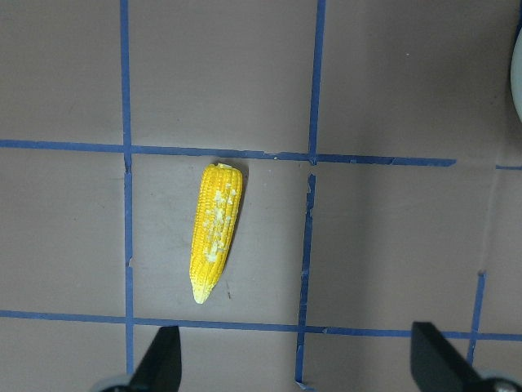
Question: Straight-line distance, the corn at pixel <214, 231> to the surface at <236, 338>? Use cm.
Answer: I get 17.2 centimeters.

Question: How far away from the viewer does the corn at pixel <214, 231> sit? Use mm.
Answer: Roughly 459 millimeters.

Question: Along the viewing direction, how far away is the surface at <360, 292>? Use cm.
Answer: Depth: 51.5 centimeters.

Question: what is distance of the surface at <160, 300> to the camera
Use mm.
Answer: It's about 521 millimeters away.

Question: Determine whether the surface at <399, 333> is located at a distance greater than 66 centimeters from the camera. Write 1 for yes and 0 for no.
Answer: 0

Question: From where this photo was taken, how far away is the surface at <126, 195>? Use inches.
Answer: Looks like 19.5 inches.

